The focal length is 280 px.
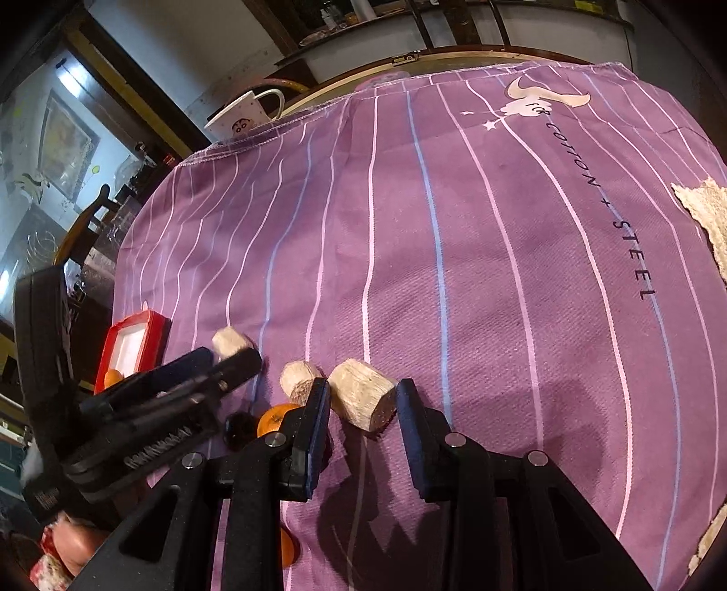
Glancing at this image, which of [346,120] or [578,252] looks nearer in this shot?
[578,252]

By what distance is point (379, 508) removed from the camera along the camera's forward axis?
0.11 meters

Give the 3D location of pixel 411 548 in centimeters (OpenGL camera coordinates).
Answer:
(2.4, -11.0, -9.4)

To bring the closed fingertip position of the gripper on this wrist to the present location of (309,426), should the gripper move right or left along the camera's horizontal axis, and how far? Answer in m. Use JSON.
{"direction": "left", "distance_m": 0.017}

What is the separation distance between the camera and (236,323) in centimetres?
20.9

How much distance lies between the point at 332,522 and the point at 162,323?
0.27 meters

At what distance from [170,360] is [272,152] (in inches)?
12.82

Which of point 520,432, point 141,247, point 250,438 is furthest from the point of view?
point 141,247

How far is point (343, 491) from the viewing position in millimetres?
121

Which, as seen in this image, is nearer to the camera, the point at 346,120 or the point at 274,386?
the point at 274,386

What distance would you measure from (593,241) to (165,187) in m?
0.57

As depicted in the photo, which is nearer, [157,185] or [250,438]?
[250,438]

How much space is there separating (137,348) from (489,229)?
1.383ft

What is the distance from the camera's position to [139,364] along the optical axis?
21.5 cm

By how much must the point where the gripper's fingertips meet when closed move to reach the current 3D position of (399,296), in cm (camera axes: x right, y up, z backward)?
(2.2, 4.6, -2.9)

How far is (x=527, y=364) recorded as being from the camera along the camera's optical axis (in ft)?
0.37

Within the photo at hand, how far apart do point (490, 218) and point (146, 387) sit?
259mm

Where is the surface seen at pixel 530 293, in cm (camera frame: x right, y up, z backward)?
(8.8, 1.0, -12.4)

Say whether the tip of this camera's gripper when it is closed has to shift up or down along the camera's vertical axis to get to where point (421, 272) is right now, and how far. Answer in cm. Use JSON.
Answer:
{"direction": "up", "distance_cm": 6.0}

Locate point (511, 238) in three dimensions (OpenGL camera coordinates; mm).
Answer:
(89, 44, -142)

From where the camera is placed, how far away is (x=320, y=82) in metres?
1.12

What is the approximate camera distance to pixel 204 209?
0.35 metres

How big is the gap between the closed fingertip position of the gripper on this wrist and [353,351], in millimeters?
30

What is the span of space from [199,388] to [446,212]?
0.18m

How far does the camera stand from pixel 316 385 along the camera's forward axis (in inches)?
4.48

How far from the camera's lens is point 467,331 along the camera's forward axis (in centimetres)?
13.3

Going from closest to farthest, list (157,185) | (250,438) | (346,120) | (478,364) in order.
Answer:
(478,364) < (250,438) < (346,120) < (157,185)
